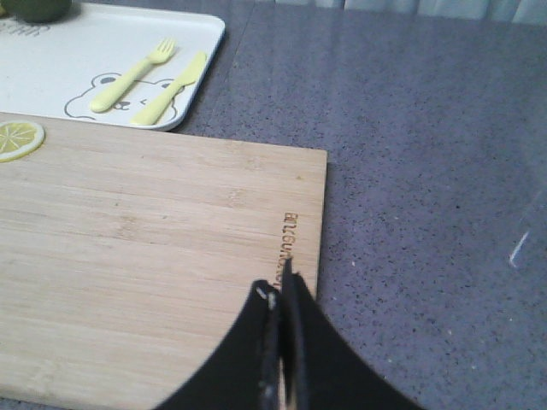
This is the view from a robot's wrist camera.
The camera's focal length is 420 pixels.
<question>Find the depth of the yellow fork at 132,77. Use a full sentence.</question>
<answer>Relative to the camera, the yellow fork at 132,77 sits at a depth of 475 millimetres.</answer>
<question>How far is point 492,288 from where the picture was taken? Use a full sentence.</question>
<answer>The photo places point 492,288 at a depth of 304 millimetres.</answer>
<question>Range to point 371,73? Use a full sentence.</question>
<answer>The camera depth at point 371,73 is 525 millimetres.</answer>
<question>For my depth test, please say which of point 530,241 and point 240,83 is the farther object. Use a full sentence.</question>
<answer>Comparing point 530,241 with point 240,83, the object at greater depth is point 240,83.</answer>
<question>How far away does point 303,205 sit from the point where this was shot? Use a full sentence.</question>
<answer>Looking through the camera, point 303,205 is about 333 millimetres away.</answer>
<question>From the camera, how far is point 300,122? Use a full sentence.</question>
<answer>The z-distance from the camera to point 300,122 is 444 millimetres.</answer>
